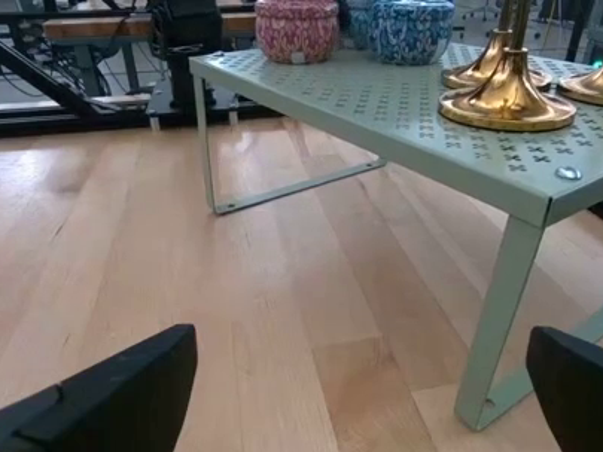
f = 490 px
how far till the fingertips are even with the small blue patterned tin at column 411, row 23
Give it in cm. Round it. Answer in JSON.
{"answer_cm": 29}
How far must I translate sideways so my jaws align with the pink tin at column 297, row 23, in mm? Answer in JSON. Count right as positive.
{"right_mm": -30}
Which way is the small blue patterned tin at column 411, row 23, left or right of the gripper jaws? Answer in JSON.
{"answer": "right"}
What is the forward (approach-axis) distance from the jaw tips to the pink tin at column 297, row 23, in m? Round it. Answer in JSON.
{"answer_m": 0.29}
